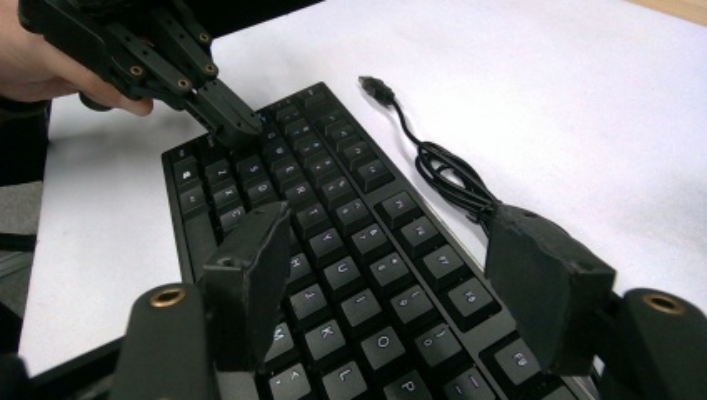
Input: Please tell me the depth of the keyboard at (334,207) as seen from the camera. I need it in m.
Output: 0.194 m, roughly.
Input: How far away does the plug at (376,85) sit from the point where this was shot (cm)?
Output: The depth is 27.7 cm.
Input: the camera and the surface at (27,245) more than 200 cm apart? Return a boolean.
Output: false
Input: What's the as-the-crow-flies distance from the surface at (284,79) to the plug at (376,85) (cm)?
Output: approx 9.2 cm
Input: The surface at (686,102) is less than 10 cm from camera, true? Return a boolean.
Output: false
